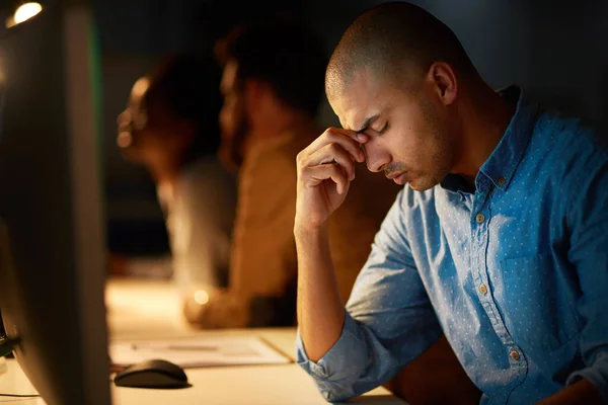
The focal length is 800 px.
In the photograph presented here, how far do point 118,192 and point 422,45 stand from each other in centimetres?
399

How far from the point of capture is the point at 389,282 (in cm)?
146

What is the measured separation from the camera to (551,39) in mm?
2521

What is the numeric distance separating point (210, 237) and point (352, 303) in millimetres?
1601

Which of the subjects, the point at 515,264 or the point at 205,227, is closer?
the point at 515,264

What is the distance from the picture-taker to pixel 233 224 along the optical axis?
3.03 meters

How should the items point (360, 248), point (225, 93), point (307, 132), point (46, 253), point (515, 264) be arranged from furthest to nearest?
point (225, 93), point (307, 132), point (360, 248), point (515, 264), point (46, 253)

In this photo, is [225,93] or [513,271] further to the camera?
[225,93]

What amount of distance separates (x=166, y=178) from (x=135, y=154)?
278 millimetres

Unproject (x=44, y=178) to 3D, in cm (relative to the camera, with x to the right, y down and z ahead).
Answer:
(-27, -2, 82)

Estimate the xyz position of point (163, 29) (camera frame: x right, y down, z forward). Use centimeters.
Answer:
(-84, -104, 477)

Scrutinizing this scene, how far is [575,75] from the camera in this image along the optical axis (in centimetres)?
246

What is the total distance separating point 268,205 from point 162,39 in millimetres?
2756

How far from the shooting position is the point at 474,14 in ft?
7.14

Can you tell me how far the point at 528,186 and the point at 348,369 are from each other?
0.43 metres

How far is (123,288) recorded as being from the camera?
347cm

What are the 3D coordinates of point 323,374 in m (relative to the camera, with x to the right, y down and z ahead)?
(0.03, 0.29, 1.35)

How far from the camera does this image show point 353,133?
127 centimetres

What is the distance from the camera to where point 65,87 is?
74 centimetres

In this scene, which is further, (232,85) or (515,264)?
(232,85)

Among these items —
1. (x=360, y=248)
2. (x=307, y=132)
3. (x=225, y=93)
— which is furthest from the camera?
(x=225, y=93)

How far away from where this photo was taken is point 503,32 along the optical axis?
2.45 m

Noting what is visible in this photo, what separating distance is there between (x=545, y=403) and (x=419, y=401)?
0.55 meters
